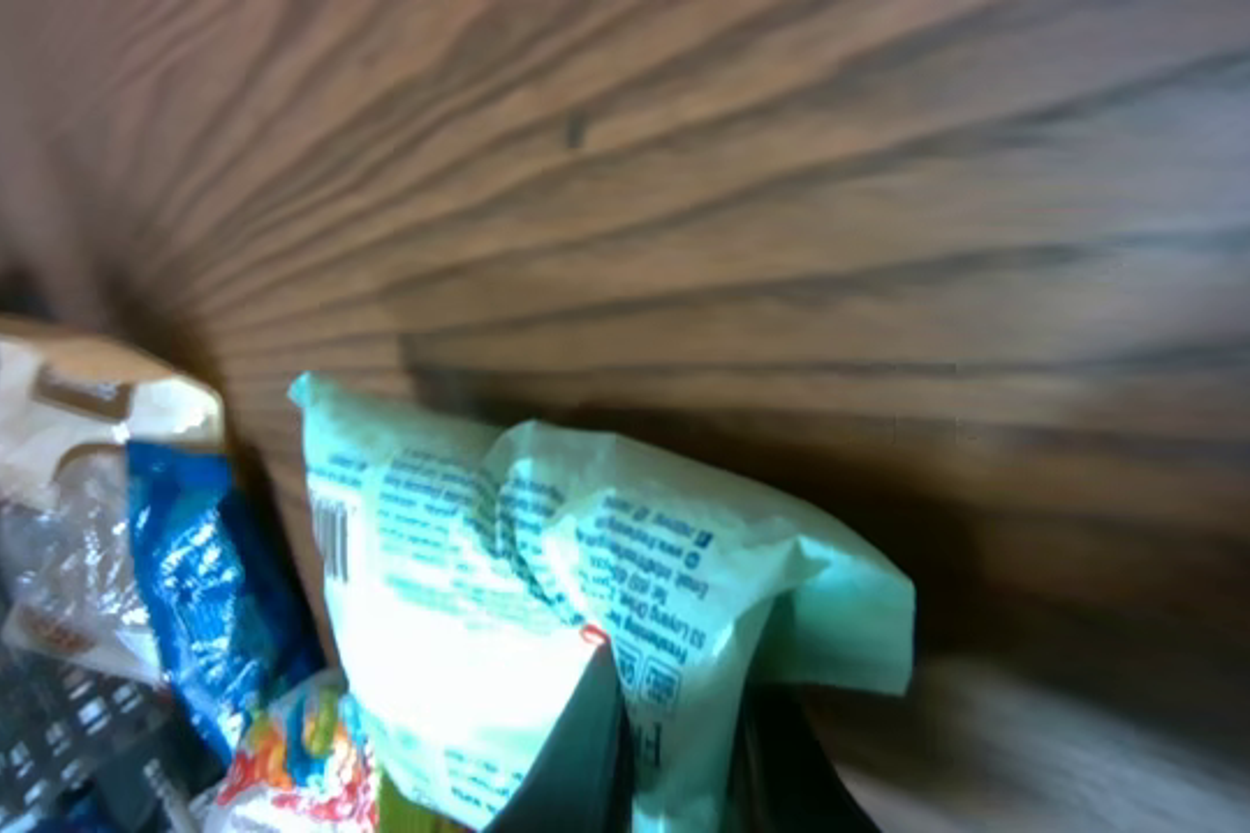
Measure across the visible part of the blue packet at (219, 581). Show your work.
Real size ≈ 5.1 cm
Edge pixels: (151, 618), (271, 553)
Size in pixels = sqrt((271 - 151)^2 + (618 - 553)^2) = 136 px
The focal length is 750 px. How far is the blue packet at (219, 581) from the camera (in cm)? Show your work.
Distance from the camera = focal length * real size / size in pixels = 750 * 5.1 / 136 = 28.1 cm
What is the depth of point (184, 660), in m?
0.284
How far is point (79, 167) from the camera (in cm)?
29.6
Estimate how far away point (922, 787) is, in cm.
10.3
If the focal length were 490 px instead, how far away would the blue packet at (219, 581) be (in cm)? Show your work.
Distance from the camera = focal length * real size / size in pixels = 490 * 5.1 / 136 = 18.4 cm
